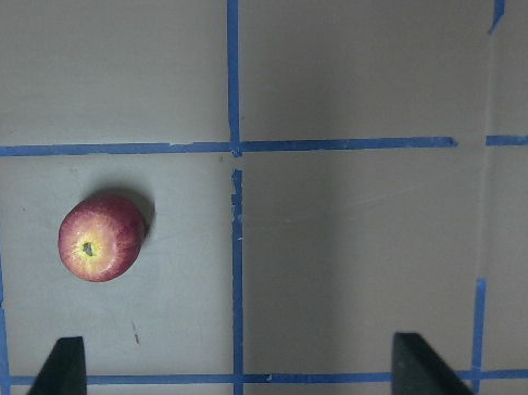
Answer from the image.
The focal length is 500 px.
- Grasp planning: width of the red apple?
- 8.1 cm.
